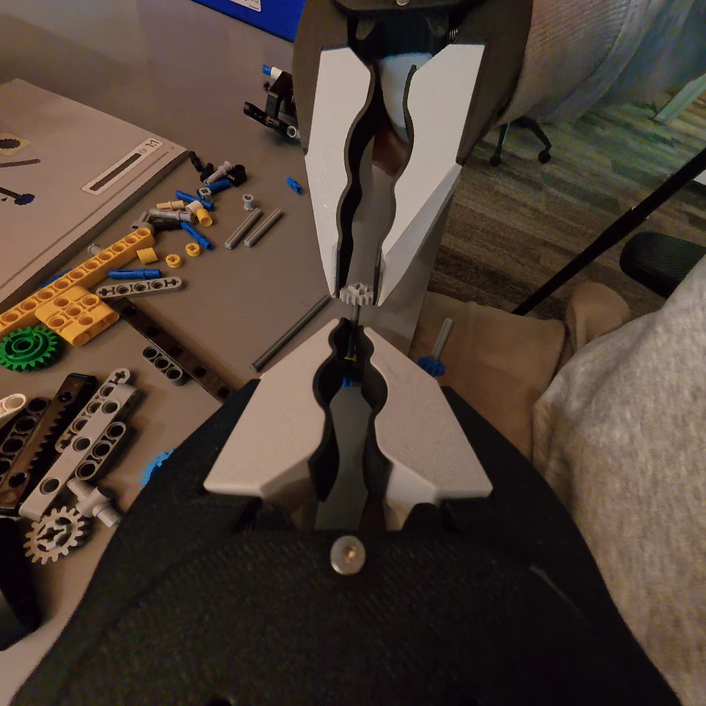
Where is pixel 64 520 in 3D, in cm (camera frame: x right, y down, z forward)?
(-10.7, 6.2, 10.9)

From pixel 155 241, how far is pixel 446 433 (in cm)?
19.5

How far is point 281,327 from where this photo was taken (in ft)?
0.555

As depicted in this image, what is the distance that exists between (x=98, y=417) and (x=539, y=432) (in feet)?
0.780

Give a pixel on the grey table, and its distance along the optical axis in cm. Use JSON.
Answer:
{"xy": [214, 95], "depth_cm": 25.5}

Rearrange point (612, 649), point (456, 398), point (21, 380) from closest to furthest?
point (612, 649)
point (456, 398)
point (21, 380)

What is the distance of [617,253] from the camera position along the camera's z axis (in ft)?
4.952

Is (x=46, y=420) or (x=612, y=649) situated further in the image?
(x=46, y=420)

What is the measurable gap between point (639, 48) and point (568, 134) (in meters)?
2.730

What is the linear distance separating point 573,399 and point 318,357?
0.167 metres

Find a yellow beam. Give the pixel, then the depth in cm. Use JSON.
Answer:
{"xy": [76, 275], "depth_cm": 15.2}

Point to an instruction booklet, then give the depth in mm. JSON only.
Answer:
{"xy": [68, 160], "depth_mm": 186}

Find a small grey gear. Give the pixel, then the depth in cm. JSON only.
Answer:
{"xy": [357, 294], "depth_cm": 13.8}

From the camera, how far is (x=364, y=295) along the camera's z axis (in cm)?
13.7

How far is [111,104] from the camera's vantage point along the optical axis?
223mm

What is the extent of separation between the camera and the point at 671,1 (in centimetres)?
14.9

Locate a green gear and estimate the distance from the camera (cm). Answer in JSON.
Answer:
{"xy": [27, 347], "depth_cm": 13.3}

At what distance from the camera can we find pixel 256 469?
6.8 cm

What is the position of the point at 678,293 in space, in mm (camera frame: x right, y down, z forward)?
(171, -31, 155)

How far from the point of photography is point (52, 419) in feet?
0.393

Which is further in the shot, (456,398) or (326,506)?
(326,506)

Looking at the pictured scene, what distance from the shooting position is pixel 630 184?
192.7cm
